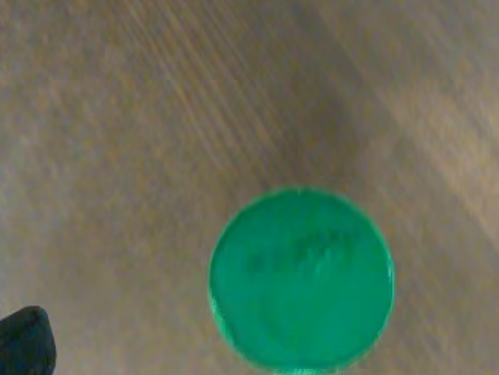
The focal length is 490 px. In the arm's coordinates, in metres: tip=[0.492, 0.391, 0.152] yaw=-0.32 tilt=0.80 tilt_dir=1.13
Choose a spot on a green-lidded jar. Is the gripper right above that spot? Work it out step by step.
Green-lidded jar: pixel (302, 265)
Spot straight below the gripper: (266, 339)
Error right in the image ~ 0.012 m
Error up in the image ~ 0.024 m
Image right, in the arm's axes = (cos(yaw), sin(yaw)) = (cos(-0.32), sin(-0.32)) = (0.949, -0.315)
Image up, in the arm's axes = (-sin(yaw), cos(yaw)) = (0.315, 0.949)
Move = error right * image right + error up * image up = 0.012 * (0.949, -0.315) + 0.024 * (0.315, 0.949) = (0.019, 0.019) m
New position = tip + move = (0.492, 0.391) + (0.019, 0.019) = (0.511, 0.410) m
Length of the move = sqrt(0.019**2 + 0.019**2) = 0.027 m
Lined up (within 0.02 m)? 0.027 >= 0.02, so no
